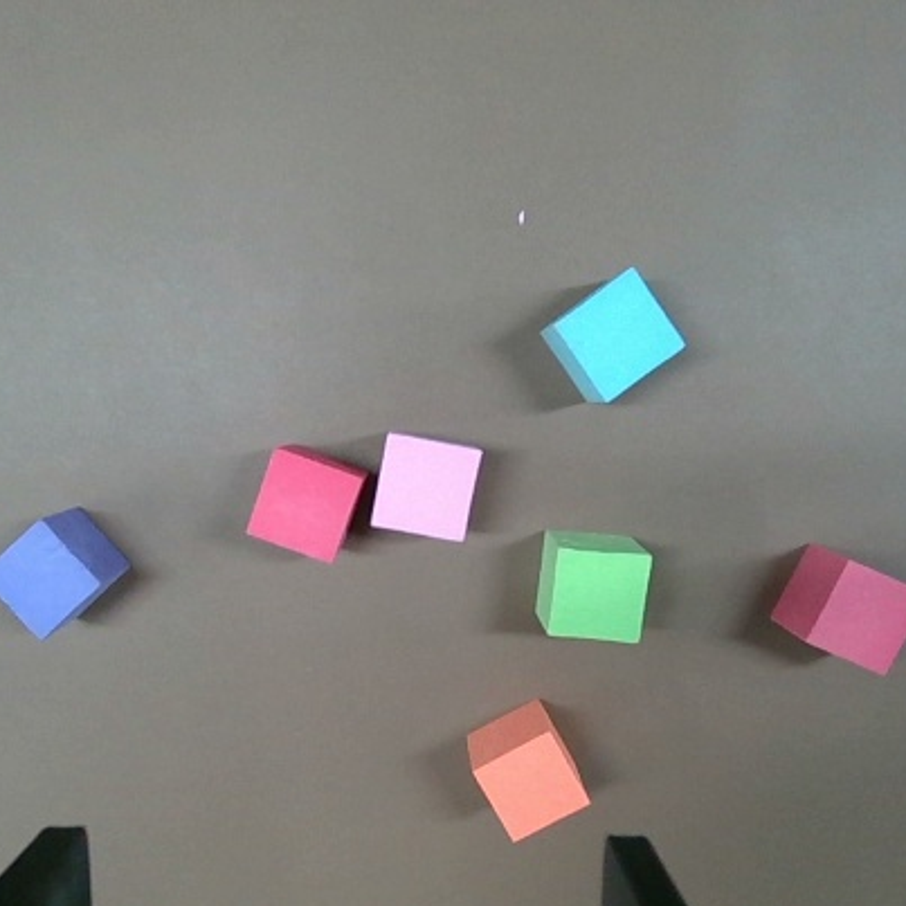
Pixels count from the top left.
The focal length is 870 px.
Up or down: where is the blue block at pixel 612,338 in the image relative to the green block at pixel 592,574?
(1) up (2) down
Answer: 1
is the green block at pixel 592,574 left of your jaws?
(1) No (2) Yes
Answer: 1
Is the orange block at pixel 522,765 at a distance of more than 30 cm from the gripper's fingertips, in a straight line?
(1) No (2) Yes
Answer: 2
Suppose the gripper slides to the right. Is it moving away from the blue block at pixel 612,338?
(1) No (2) Yes
Answer: 1
